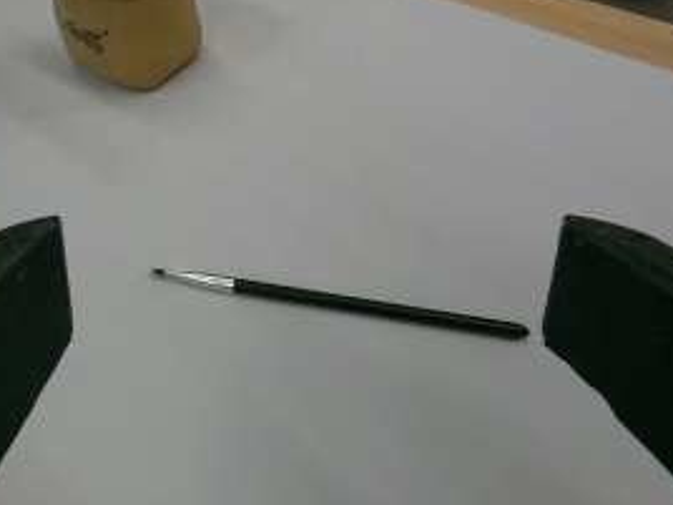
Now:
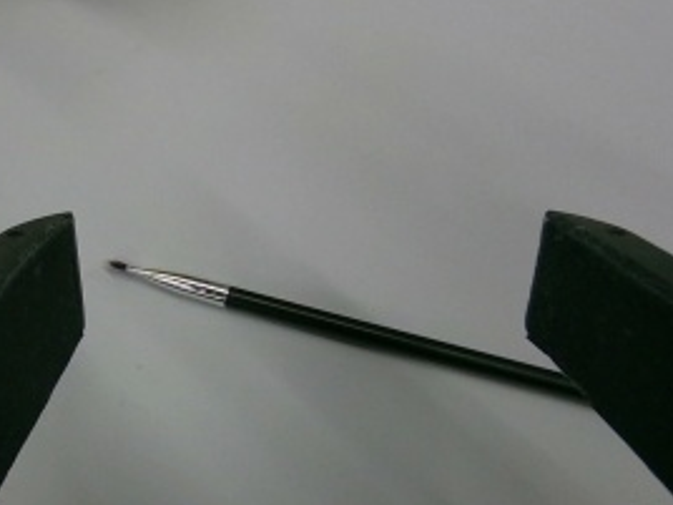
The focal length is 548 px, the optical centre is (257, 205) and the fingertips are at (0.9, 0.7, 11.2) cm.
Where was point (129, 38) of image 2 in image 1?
[152, 129]
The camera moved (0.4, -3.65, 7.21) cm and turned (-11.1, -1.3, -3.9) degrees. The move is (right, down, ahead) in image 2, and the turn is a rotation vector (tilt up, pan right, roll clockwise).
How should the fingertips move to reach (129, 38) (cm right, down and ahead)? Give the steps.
Match in image 1: (152, 129)
Lens distortion: small
Corrected for the turn = (152, 129) rotated by (11.1, 1.3, 3.9) degrees = (169, 10)
Shift in x = 169 − 129 = 40 px
Pixels from centre = 169 − 257 = -88 px
Depth = (focal length × move right − pixels from centre × move ahead) ÷ shift = (548 × 0.4 − (-88) × 7.21) ÷ 40 = (219.2 − (-634.48)) ÷ 40 = 853.68 ÷ 40 = 21.3 cm
Right of the camera = (x − centre x) × depth ÷ focal length = (129 − 257) × 21.3 ÷ 548 = -5.0 cm
Down from the camera = (y − centre y) × depth ÷ focal length = (38 − 205) × 21.3 ÷ 548 = -6.5 cm
From the fingertips = (right, down, depth) − fingertips = (-5.0, -6.5, 21.3) − (0.9, 0.7, 11.2) = (-5.9, -7.2, 10.1) cm
Between the fingers? no
